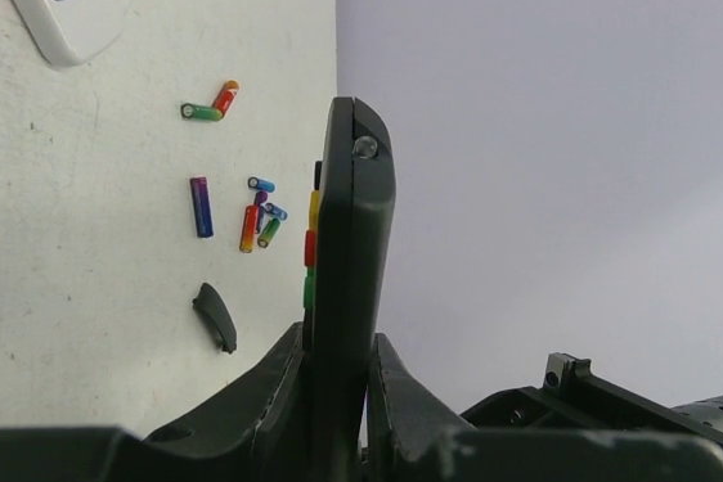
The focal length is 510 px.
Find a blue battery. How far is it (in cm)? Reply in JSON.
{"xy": [198, 184], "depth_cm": 35.3}
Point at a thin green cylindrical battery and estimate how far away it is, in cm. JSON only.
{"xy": [273, 226], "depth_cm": 49.5}
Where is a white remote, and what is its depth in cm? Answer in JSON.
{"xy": [67, 4], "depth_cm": 21.9}
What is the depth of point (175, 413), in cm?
33.5
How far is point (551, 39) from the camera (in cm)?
76.1
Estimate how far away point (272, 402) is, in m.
0.09
